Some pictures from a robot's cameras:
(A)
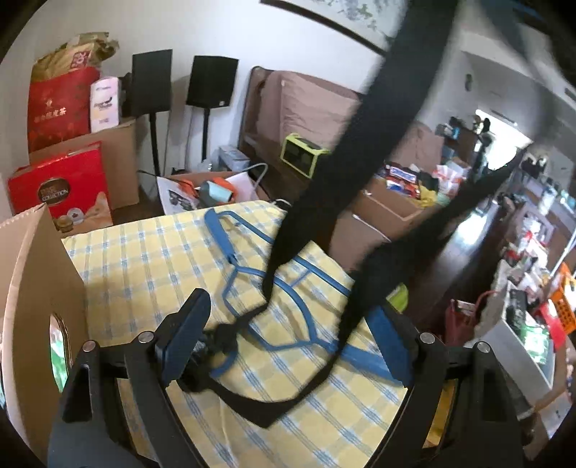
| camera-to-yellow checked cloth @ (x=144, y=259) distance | 23.9 cm |
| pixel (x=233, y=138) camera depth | 107.0 cm |
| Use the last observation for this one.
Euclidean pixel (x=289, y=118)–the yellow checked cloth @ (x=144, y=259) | 81.9 cm |
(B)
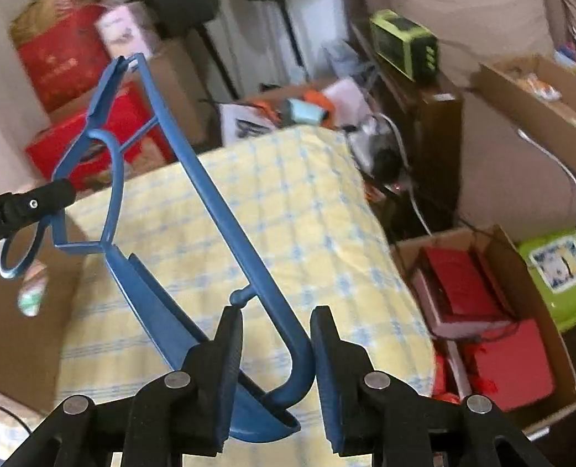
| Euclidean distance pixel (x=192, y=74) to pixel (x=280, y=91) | 28.1 cm |
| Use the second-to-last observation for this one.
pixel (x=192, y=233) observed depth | 29.9 cm |
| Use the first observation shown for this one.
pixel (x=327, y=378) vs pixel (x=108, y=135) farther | pixel (x=108, y=135) |
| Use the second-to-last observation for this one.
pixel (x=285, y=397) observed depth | 15.0 cm |
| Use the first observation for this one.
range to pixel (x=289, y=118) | 84.6 cm |
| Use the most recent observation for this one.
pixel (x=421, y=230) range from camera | 60.9 cm |
